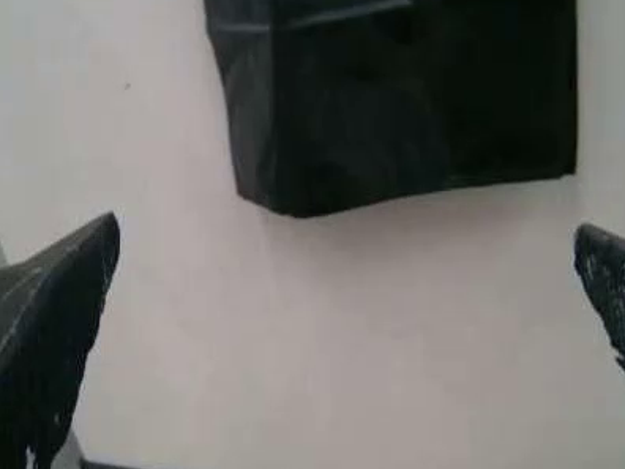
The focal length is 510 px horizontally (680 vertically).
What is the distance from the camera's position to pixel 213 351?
2.095ft

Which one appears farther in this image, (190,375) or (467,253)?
(190,375)

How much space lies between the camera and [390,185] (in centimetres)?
42.3

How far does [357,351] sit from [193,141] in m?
0.25

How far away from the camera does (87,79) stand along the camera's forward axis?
53.2 cm

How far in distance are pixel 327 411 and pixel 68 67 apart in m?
0.41

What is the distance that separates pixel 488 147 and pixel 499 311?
15.0cm

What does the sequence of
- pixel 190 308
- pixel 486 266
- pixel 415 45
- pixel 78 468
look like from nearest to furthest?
pixel 415 45 < pixel 486 266 < pixel 190 308 < pixel 78 468

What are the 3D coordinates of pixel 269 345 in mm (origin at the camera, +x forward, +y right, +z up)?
(608, -53, -98)

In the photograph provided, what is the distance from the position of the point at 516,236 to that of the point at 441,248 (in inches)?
2.62

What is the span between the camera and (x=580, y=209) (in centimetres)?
42.5

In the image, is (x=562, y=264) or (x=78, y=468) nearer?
(x=562, y=264)

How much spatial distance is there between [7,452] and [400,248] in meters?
0.45

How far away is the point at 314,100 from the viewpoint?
1.355ft

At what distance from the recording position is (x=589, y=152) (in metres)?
0.40

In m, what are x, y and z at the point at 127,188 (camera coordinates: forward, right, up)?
(0.574, -0.213, 0.039)

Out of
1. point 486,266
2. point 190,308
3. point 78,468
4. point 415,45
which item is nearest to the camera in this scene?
point 415,45

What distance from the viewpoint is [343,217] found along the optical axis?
1.677 feet

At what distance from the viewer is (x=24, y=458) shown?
77 mm

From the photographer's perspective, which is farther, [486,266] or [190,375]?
[190,375]

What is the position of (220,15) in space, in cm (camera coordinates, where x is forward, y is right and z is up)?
(43.1, -8.0, 14.1)

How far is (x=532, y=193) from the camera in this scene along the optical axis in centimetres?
43.7

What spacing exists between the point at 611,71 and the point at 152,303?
1.693 ft
